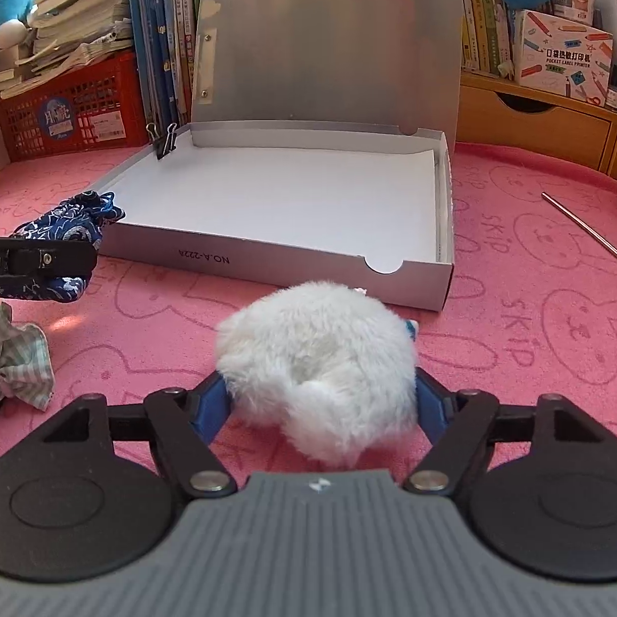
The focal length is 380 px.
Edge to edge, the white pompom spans 6.7cm.
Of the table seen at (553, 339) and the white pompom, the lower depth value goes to the white pompom.
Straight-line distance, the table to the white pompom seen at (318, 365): 15.4cm.
